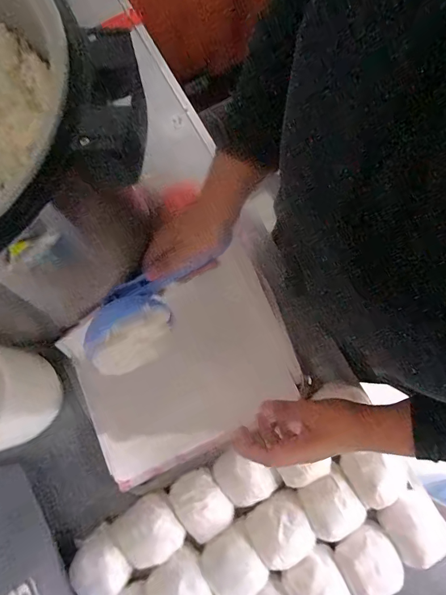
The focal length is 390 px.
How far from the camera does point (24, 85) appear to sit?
0.458 m

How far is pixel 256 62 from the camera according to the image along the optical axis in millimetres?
959

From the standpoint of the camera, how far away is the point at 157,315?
15.75 inches

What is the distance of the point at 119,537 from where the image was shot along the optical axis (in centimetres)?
47.8

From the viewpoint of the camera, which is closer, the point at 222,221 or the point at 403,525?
the point at 222,221

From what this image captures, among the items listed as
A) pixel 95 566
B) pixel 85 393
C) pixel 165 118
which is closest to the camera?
pixel 95 566

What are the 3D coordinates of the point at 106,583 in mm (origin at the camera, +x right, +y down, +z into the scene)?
(-143, 351, 473)

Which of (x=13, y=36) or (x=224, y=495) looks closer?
(x=13, y=36)

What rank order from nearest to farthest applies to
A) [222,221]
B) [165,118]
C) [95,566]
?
[222,221] < [95,566] < [165,118]

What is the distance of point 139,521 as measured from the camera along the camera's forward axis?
19.33 inches

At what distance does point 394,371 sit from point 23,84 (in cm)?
53.6

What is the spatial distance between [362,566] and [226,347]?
1.059 ft

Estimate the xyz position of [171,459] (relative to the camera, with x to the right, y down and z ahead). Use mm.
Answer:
(-73, 229, 545)

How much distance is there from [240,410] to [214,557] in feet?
0.608

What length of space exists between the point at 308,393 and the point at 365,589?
0.779ft

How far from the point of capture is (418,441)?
0.371 meters

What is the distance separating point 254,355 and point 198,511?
0.215 metres

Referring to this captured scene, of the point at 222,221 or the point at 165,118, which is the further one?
the point at 165,118

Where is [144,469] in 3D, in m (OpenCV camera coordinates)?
(-0.110, 0.241, 0.540)

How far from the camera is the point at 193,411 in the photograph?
0.544 meters

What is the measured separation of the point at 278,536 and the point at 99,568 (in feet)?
0.745

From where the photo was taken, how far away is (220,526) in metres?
0.506

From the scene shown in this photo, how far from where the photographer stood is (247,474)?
504 millimetres
